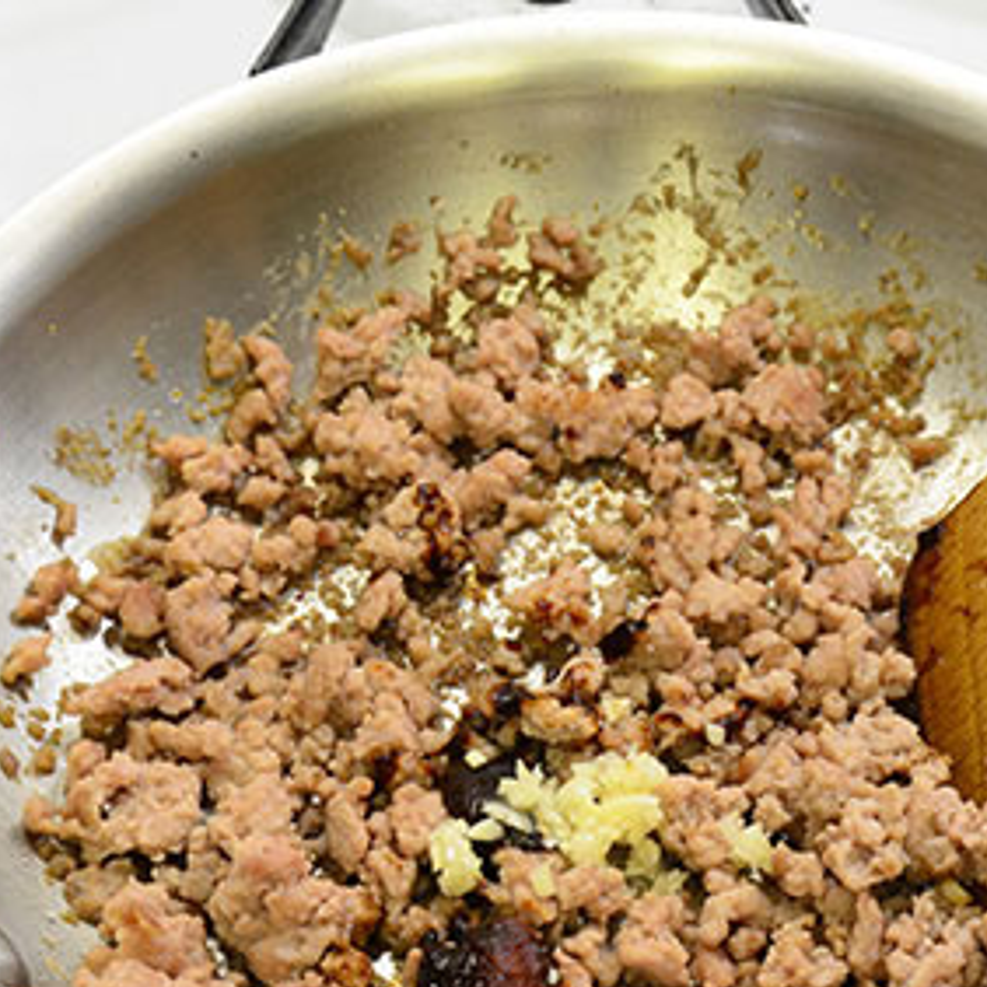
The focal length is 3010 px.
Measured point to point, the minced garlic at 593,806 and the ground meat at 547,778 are 14 mm apart.
